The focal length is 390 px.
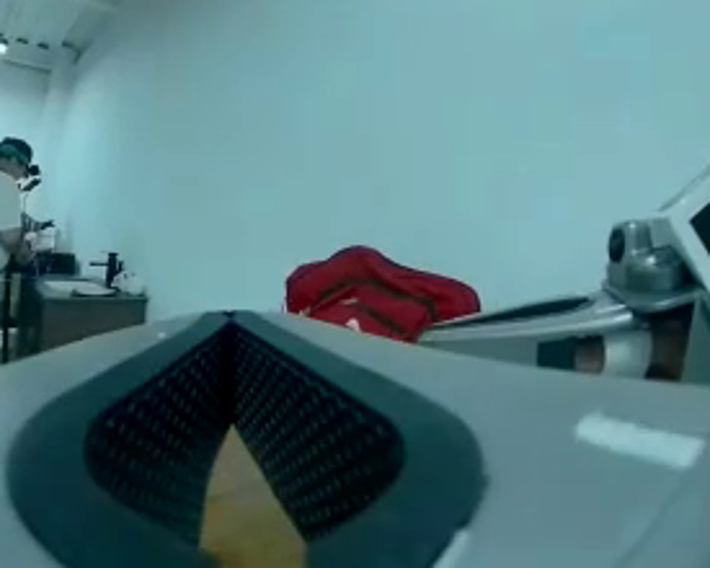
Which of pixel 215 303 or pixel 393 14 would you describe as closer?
pixel 393 14

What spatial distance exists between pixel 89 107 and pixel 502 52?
285.1 cm

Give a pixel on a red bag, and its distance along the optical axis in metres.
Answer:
[383, 290], 0.801 metres

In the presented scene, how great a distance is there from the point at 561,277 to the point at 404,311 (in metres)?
0.30

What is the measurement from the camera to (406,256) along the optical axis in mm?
946

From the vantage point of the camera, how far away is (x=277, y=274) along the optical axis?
119.0 centimetres

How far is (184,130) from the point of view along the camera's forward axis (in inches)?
56.98

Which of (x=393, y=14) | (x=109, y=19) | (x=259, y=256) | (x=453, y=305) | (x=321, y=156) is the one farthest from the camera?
(x=109, y=19)

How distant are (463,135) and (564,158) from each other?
213 mm

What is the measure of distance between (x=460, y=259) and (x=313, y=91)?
61.7 centimetres

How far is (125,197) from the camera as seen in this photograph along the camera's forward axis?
70.87 inches

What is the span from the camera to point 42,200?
8.941 feet

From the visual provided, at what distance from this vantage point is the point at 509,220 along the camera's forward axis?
810 mm

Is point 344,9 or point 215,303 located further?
point 215,303

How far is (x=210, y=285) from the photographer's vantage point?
4.521 feet

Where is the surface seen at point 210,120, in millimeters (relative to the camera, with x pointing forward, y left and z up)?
(1334, 537, 613)

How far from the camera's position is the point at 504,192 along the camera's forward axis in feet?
2.65

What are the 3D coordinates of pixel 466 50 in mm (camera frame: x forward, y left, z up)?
(793, -279, 488)
